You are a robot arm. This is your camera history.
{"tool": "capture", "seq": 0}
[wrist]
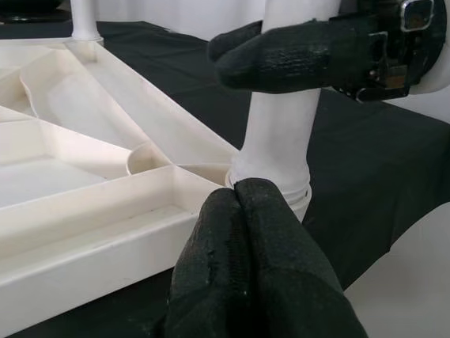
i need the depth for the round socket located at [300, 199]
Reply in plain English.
19.4 centimeters from the camera.
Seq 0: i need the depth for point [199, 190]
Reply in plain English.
Roughly 19.0 centimeters from the viewpoint.
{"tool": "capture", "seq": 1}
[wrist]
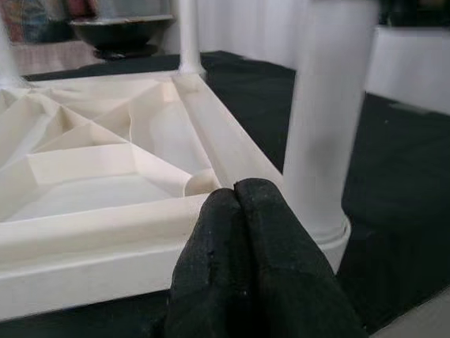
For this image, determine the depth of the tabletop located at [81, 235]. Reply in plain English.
Approximately 17.5 centimeters.
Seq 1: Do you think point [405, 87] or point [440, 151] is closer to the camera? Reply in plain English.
That's point [440, 151].
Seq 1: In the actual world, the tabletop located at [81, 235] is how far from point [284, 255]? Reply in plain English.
Around 14.4 centimeters.
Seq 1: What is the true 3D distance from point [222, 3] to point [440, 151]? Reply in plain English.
About 70.1 centimeters.
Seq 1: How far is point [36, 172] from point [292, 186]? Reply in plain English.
Looks like 19.2 centimeters.
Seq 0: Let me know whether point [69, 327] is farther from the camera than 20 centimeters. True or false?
false
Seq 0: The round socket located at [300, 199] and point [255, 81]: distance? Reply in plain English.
About 8.8 centimeters, straight-line.
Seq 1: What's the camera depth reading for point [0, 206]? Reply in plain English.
About 21.9 centimeters from the camera.
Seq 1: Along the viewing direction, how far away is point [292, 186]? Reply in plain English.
20.1 centimeters or so.
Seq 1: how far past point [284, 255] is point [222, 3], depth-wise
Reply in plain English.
Around 80.8 centimeters deeper.
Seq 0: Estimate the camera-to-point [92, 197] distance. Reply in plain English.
17.4 centimeters, roughly.
